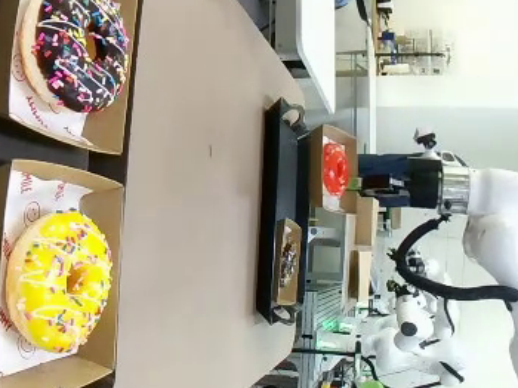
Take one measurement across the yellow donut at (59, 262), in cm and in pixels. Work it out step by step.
True size ≈ 9.0 cm
Opposite edges: (59, 212), (59, 351)
Size in the image = 351 - 212 = 139 px
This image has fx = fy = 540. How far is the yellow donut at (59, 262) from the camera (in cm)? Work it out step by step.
Distance from the camera = focal length · true size / size in the image = 540 · 9.0 / 139 = 35.0 cm
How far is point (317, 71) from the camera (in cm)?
152.4
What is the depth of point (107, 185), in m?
0.385
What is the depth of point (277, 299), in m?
0.875
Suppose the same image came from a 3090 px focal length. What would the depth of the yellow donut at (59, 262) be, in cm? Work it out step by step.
Distance from the camera = focal length · true size / size in the image = 3090 · 9.0 / 139 = 200.1 cm
